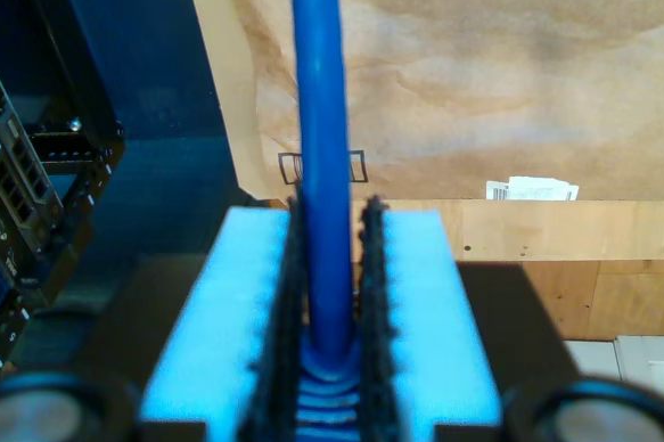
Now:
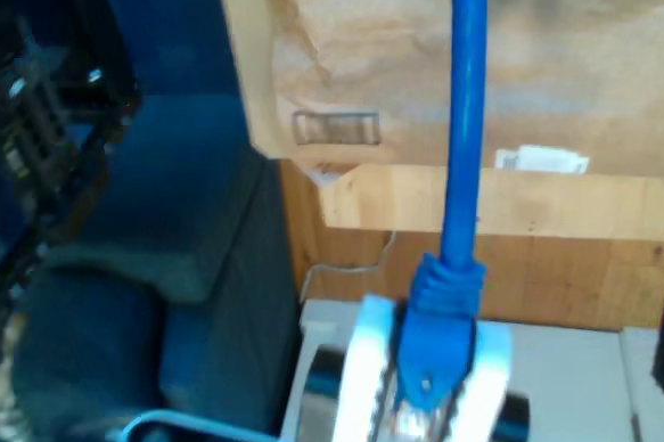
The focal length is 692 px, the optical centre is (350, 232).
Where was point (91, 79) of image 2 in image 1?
[71, 129]
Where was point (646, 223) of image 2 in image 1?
[640, 243]
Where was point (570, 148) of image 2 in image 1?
[560, 177]
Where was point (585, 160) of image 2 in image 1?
[576, 187]
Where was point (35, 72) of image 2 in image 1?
[14, 130]
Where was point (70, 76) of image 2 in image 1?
[48, 128]
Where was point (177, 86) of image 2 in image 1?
[158, 130]
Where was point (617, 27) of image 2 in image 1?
[604, 55]
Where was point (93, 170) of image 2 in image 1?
[76, 224]
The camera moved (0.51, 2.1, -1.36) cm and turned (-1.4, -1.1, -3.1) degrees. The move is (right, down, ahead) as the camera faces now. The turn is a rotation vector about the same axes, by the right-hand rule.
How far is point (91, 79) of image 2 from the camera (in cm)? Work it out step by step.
Same point in image 1: (71, 129)
Lens distortion: small
Without the rotation = (71, 129) rotated by (1.4, 1.1, 3.1) degrees = (92, 98)
Disparity in y = 98 - 79 = 19 px
Pixels from centre = 98 - 232 = -134 px
Depth = (focal length * move down - pixels from centre * move ahead) / disparity = (692 * 2.1 - (-134) * (-1.36)) / 19 = (1453.2 - 182.24) / 19 = 1270.96 / 19 = 66.9 cm
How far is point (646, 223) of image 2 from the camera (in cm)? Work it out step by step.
Same point in image 1: (640, 243)
Lens distortion: small
Without the rotation = (640, 243) rotated by (1.4, 1.1, 3.1) degrees = (655, 242)
Disparity in y = 242 - 223 = 19 px
Pixels from centre = 242 - 232 = 10 px
Depth = (focal length * move down - pixels from centre * move ahead) / disparity = (692 * 2.1 - 10 * (-1.36)) / 19 = (1453.2 - (-13.6)) / 19 = 1466.8 / 19 = 77.2 cm
